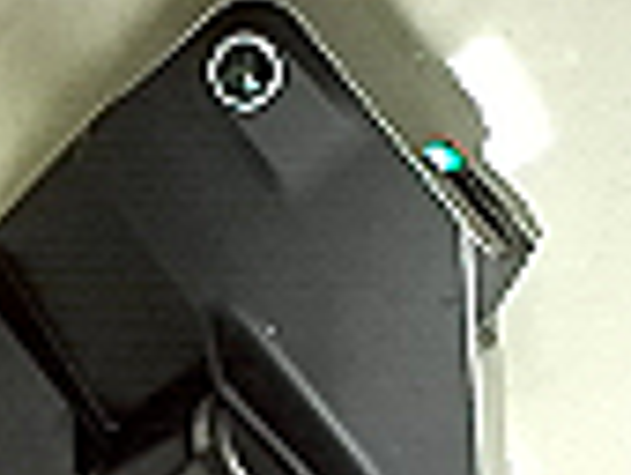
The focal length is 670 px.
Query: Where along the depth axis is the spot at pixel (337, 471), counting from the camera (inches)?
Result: 22.2 inches
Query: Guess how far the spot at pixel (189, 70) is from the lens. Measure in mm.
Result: 510 millimeters
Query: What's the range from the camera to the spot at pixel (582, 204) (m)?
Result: 0.773 meters
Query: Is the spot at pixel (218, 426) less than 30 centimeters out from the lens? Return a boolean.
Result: false
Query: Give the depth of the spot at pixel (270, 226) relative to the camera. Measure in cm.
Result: 53.2 centimeters
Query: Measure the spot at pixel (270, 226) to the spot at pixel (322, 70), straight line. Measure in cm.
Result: 12.6 centimeters
